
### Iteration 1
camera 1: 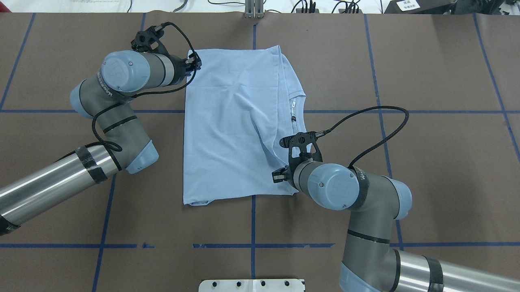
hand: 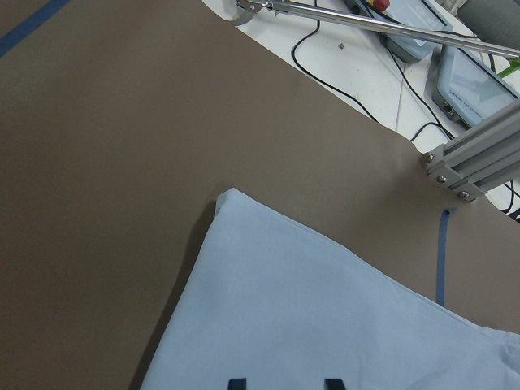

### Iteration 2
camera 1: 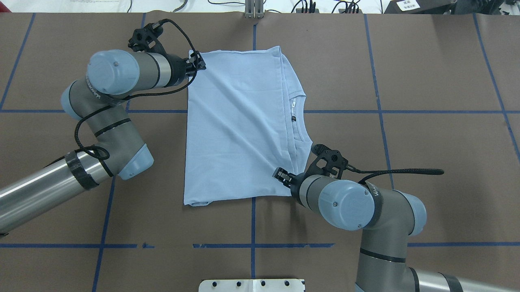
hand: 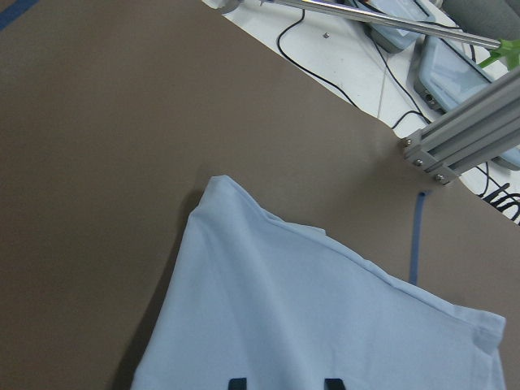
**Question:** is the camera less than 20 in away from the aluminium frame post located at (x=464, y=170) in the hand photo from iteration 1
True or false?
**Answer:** true

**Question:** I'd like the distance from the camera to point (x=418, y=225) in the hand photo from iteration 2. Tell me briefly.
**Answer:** Approximately 15.5 in.

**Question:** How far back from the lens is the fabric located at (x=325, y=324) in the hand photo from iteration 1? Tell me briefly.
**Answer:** Depth: 10.8 in.

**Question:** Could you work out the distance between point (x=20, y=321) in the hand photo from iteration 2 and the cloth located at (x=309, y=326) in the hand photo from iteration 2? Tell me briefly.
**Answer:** Approximately 7.3 in.

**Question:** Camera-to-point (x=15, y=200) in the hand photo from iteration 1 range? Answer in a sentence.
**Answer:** I'd estimate 8.5 in.

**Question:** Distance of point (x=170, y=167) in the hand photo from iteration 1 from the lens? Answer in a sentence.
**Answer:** I'd estimate 10.7 in.

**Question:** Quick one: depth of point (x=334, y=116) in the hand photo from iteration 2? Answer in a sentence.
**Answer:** The camera is 15.8 in from point (x=334, y=116) in the hand photo from iteration 2.

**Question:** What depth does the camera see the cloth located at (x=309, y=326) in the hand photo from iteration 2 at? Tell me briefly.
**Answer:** Roughly 11.1 in from the viewpoint.

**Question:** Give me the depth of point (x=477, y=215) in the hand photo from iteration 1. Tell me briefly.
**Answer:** Close to 16.6 in.

